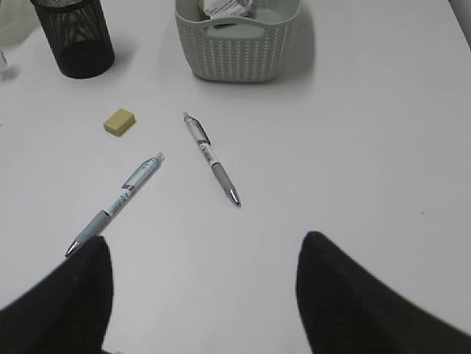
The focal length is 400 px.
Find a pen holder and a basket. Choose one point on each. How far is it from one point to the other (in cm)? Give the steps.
Pen holder: pixel (74, 24), depth ≈ 48.4 cm
Basket: pixel (227, 49), depth ≈ 46.7 cm
Gap in the image plane ≈ 18.6 cm
Depth gap = 48.4 − 46.7 = 1.7 cm
Straight-line distance = √(gap in the image plane² + depth gap²) = √(18.6² + 1.7²) = 18.7 cm
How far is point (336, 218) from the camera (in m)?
0.389
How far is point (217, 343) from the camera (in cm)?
32.5
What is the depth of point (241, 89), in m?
0.511
